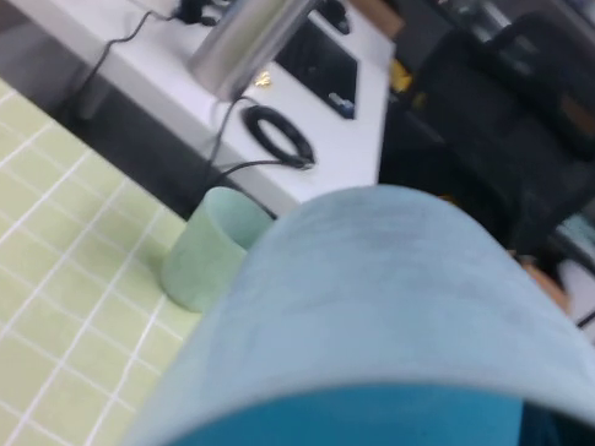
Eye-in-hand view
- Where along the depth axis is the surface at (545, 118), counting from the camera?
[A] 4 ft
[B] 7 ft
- [B]
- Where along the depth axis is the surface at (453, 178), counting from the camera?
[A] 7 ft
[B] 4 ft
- [A]
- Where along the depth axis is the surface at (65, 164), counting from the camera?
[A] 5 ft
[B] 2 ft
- [B]
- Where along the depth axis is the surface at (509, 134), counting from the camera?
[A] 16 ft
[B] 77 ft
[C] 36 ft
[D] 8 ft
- [D]
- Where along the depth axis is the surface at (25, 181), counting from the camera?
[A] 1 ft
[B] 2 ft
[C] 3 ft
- [B]
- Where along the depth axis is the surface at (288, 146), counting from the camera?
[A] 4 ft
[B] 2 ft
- [A]
